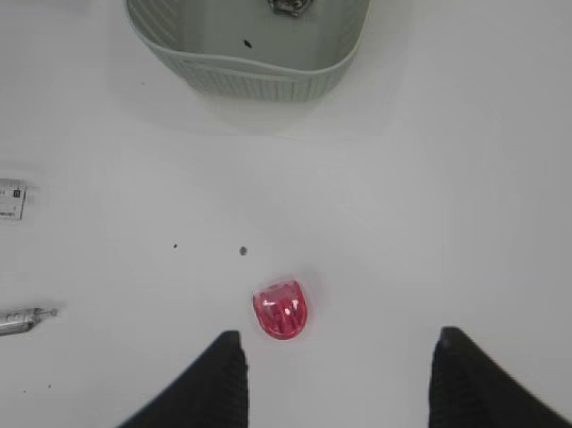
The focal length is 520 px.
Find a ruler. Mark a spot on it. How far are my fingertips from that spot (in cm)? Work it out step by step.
Where the fingertips would meet: pixel (337, 343), depth ≈ 12.1 cm
Ruler: pixel (13, 190), depth ≈ 38.3 cm
Ahead = object depth - fingertip depth = 38.3 - 12.1 = 26.2 cm
Right of the fingertips ≈ -23.8 cm
Down from the fingertips ≈ -5.7 cm
Total distance = √(ahead² + right² + down²) = √(26.2² + (-23.8)² + (-5.7)²) = 35.9 cm
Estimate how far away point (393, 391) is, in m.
0.398
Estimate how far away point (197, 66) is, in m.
0.328
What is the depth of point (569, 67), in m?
0.435
